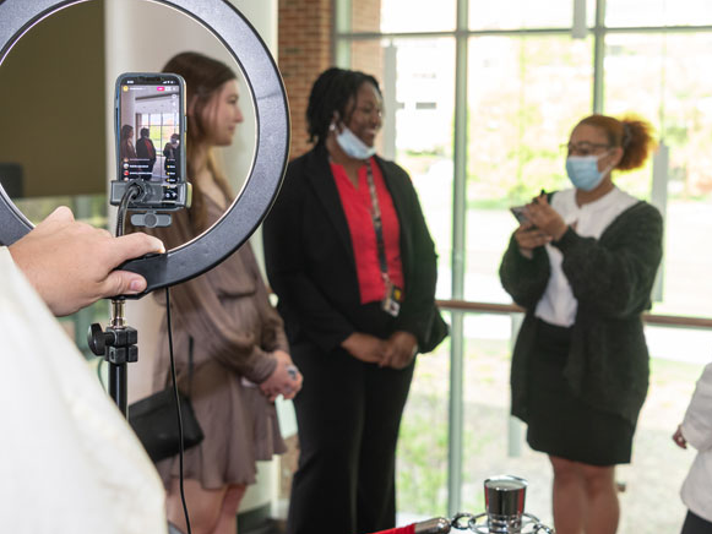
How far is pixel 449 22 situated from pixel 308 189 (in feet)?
18.5

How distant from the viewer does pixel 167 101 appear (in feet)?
3.52

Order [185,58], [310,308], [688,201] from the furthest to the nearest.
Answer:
[688,201]
[310,308]
[185,58]

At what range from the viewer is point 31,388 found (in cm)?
43

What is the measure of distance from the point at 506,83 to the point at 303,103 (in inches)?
65.7

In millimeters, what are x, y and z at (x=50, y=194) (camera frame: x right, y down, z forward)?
(-2985, -726, 9923)

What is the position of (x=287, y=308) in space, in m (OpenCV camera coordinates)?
(-0.19, 0.12, 2.85)

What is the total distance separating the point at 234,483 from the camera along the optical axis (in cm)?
251

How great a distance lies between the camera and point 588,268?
109 inches

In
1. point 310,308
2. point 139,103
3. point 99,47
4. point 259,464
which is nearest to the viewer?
point 139,103

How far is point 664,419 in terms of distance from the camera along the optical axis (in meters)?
4.10

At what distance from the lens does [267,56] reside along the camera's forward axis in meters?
1.04

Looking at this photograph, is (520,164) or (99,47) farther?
(99,47)

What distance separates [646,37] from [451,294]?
2.57 m

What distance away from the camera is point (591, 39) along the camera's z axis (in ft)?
24.7

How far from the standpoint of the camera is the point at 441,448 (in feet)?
14.6

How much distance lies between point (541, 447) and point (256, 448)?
0.93 meters

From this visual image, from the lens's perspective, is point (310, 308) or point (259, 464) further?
point (259, 464)

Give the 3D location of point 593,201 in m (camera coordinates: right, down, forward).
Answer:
(0.75, -0.21, 3.03)

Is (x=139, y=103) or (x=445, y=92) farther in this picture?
(x=445, y=92)

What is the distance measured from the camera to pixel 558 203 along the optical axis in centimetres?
314

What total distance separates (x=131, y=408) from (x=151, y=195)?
1.21 metres

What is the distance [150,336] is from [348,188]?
1.12m
